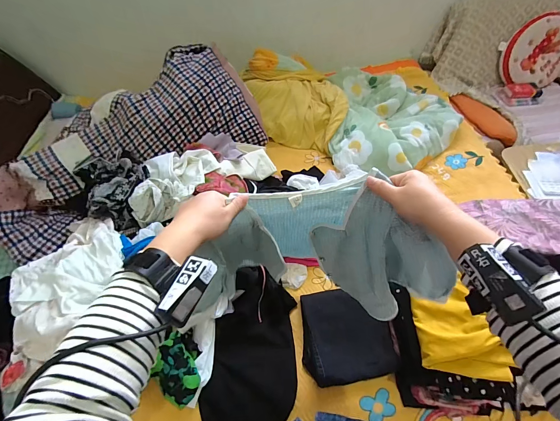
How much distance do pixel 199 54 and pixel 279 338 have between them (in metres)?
1.109

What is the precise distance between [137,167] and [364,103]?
1.110 m

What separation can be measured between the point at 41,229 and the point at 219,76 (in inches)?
33.27

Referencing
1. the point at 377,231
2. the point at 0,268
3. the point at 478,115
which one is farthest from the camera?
the point at 478,115

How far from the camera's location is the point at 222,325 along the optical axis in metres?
0.878

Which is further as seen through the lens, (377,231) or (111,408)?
(377,231)

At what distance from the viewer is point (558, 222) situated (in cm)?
81.6

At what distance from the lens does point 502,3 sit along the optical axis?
56.58 inches

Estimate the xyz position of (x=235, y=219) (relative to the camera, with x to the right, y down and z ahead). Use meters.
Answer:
(-0.070, 0.013, 0.456)

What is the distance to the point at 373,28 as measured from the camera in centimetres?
187.7

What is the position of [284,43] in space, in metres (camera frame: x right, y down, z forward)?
(0.031, -1.104, 1.938)

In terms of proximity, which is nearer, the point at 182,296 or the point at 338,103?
the point at 182,296

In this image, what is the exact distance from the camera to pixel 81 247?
2.686 ft

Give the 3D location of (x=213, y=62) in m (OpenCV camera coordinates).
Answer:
(-0.270, -0.602, 1.192)

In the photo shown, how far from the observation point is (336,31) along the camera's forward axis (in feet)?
6.293

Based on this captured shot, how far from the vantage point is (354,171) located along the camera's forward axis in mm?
1206

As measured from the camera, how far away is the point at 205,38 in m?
1.761

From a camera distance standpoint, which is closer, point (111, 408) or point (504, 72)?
point (111, 408)

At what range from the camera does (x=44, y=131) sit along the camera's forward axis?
1.492 meters

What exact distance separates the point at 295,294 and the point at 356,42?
69.57 inches

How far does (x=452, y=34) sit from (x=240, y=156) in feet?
4.424

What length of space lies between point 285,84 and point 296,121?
0.213m

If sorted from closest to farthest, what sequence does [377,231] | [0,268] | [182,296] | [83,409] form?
[83,409], [182,296], [377,231], [0,268]
